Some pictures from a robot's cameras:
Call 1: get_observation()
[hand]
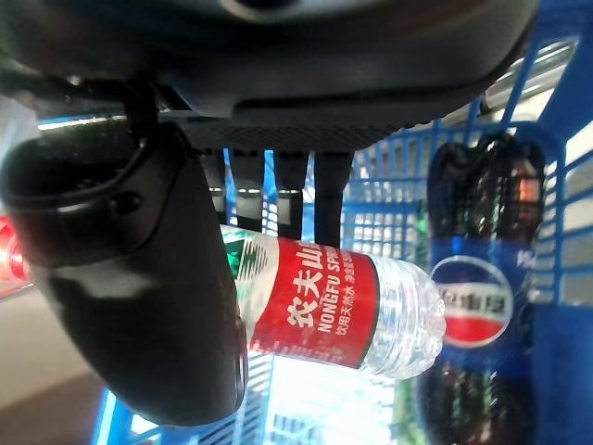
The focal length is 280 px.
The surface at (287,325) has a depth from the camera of 75mm.
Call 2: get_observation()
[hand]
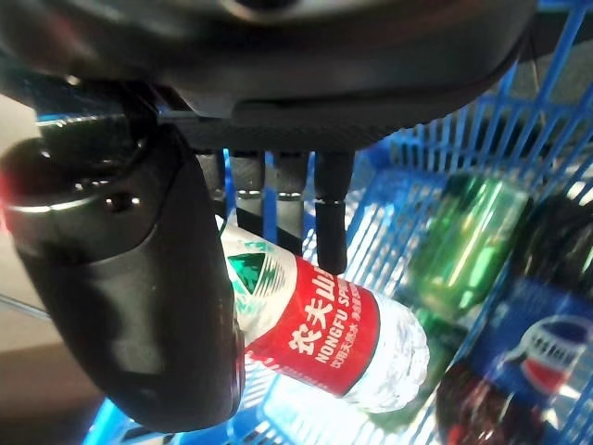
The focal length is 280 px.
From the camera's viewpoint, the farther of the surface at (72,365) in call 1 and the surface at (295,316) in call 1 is the surface at (72,365) in call 1.
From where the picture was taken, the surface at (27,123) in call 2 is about 393mm away.
